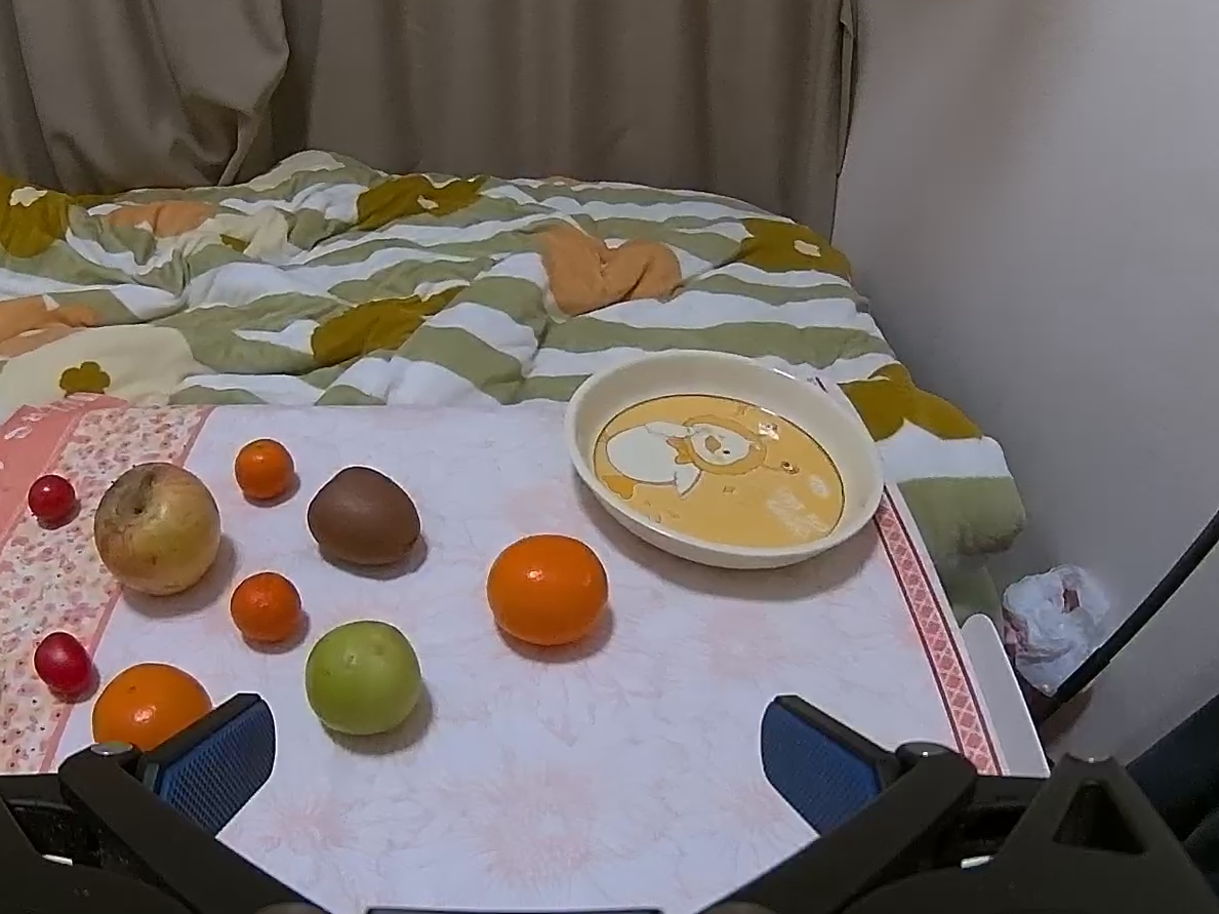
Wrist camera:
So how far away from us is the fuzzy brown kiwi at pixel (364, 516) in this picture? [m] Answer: Roughly 0.402 m.
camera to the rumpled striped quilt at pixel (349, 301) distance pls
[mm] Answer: About 1020 mm.
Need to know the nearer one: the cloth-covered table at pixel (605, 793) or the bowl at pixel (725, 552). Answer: The cloth-covered table sits closer.
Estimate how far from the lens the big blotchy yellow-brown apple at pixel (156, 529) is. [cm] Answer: It's 36.3 cm away.
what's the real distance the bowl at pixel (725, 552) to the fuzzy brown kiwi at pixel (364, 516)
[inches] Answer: I'd say 7.5 in.
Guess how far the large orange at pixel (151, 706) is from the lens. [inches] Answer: Approximately 11.7 in.
